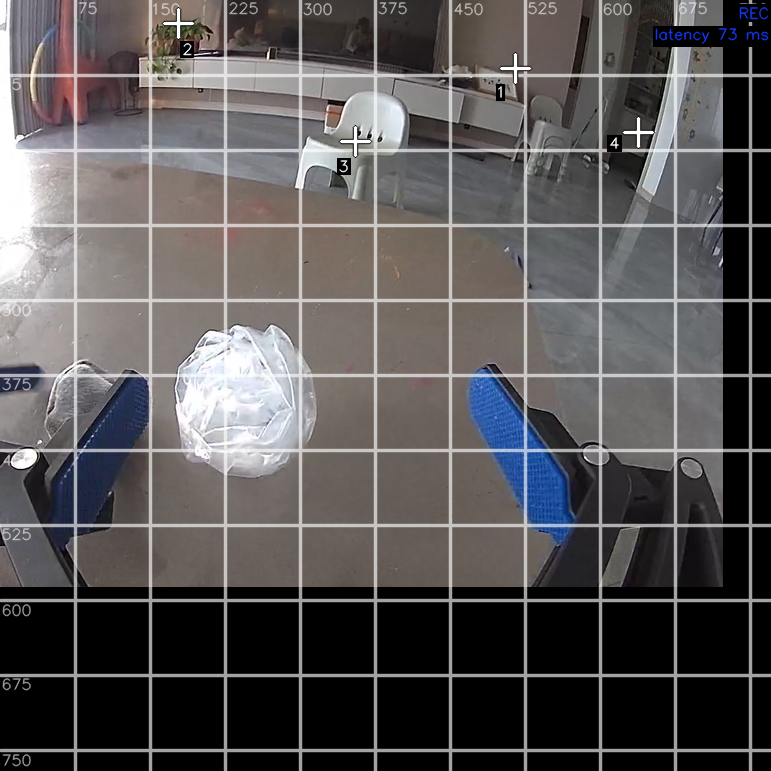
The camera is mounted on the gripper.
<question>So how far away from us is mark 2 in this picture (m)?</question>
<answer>2.12 m</answer>
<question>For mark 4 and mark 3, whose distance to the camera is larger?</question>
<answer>mark 4</answer>
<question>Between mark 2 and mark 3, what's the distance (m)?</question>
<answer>1.98 m</answer>
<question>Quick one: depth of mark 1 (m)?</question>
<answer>2.32 m</answer>
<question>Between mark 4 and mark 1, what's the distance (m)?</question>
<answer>2.21 m</answer>
